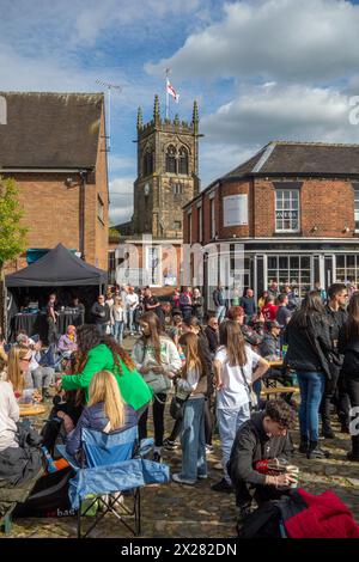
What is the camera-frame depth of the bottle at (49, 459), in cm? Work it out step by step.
Edges: (44, 446), (51, 473)
Real size parallel to the image plane ≈ 28.3 cm
Size in the image = √((51 − 44)² + (473 − 446)²) = 28 px
Focal length ≈ 530 px
Distance from the camera = focal length × real size / size in the image = 530 × 28.3 / 28 = 535.7 cm
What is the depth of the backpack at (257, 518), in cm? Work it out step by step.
Edges: (238, 521), (281, 521)
Real size parallel to the image plane ≈ 26.1 cm
Size in the image = 281 − 238 = 43 px
Distance from the camera = focal length × real size / size in the image = 530 × 26.1 / 43 = 321.7 cm
